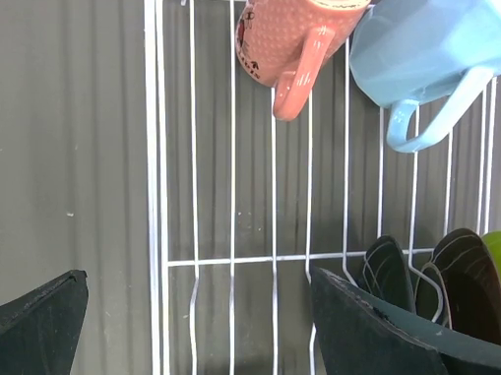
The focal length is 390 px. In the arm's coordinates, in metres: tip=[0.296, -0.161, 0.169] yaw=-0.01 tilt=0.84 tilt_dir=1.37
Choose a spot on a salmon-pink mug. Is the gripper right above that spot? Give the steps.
Salmon-pink mug: at (290, 31)
Spot straight below the gripper: (158, 243)
Offset right in the picture ≈ 0.067 m
Offset up in the picture ≈ 0.127 m
Picture right, in the arm's axes = (cos(yaw), sin(yaw)) = (cos(-0.01), sin(-0.01)) = (1.000, -0.010)
Picture up, in the arm's axes = (-sin(yaw), cos(yaw)) = (0.010, 1.000)
Move = offset right · picture right + offset up · picture up = 0.067 · (1.000, -0.010) + 0.127 · (0.010, 1.000) = (0.068, 0.126) m
New position = tip + move = (0.296, -0.161) + (0.068, 0.126) = (0.364, -0.035) m
Distance to move = √(0.068² + 0.126²) = 0.143 m
Lined up (within 0.02 m)? 0.143 ≥ 0.02, so no
